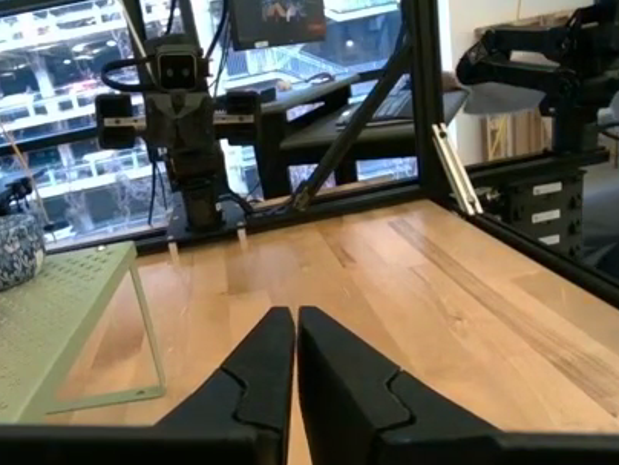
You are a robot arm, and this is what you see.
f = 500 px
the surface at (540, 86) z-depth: 87.6 centimetres
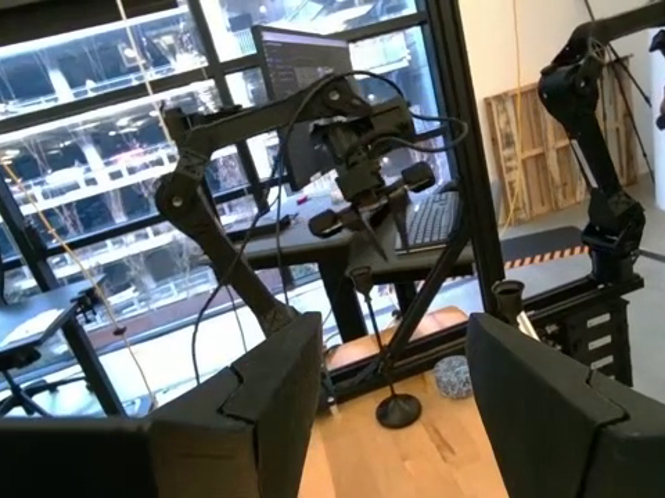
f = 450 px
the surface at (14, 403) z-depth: 276.9 centimetres
